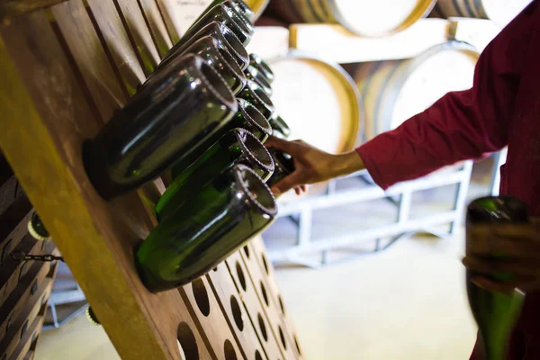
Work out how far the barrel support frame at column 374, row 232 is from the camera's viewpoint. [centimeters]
321.6

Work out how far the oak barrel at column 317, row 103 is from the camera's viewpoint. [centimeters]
267.6

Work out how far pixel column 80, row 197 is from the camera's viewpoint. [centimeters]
106.3

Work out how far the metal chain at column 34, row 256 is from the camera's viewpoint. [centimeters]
138.4

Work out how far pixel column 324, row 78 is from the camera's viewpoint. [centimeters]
263.3

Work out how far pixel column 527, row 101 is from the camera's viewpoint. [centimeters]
155.7

